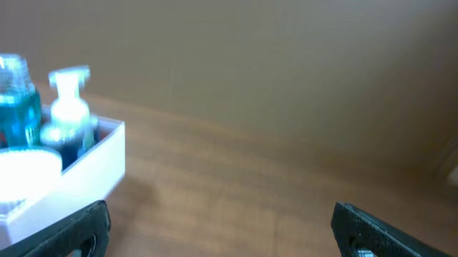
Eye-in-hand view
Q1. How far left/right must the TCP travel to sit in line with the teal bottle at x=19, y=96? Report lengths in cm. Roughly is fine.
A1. 25 to the left

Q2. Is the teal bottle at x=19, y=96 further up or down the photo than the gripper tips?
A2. up

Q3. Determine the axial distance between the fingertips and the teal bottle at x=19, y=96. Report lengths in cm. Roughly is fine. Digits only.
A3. 19

